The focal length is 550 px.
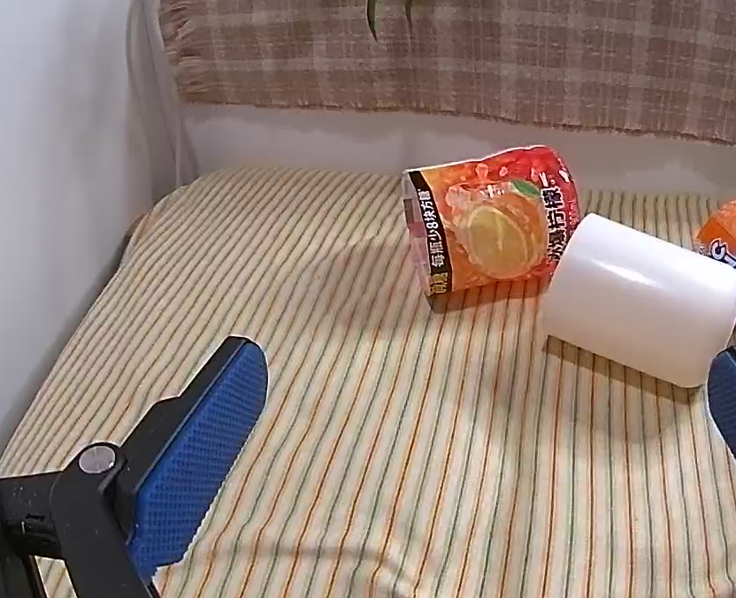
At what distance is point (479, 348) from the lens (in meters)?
0.309

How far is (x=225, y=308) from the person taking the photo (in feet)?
1.158

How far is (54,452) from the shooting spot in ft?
0.903

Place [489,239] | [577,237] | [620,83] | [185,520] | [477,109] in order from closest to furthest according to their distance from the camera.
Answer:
1. [185,520]
2. [577,237]
3. [489,239]
4. [620,83]
5. [477,109]

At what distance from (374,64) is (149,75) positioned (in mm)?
216

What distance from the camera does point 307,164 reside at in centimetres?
47.1

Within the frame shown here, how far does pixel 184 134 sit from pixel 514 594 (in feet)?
1.510

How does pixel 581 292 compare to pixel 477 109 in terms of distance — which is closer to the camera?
pixel 581 292

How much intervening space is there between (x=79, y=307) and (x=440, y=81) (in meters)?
0.344

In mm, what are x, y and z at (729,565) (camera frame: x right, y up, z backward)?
(151, -132, -187)

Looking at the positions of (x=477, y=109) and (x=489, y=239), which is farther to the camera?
(x=477, y=109)

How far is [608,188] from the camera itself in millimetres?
404

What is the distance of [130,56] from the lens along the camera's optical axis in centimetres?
41.0

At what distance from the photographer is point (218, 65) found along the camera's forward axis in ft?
1.394

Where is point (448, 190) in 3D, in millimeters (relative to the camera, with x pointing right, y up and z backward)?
(45, 60, -298)

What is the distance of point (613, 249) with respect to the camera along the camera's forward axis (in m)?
0.253

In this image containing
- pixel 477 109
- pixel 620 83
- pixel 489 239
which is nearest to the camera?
pixel 489 239

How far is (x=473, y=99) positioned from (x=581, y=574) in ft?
1.073

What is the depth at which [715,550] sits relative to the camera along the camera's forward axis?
194 mm

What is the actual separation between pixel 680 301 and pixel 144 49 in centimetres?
45.9

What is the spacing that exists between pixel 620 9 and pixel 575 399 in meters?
0.262

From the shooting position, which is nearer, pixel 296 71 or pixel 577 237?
pixel 577 237

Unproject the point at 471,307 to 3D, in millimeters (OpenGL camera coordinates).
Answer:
(63, -6, -334)
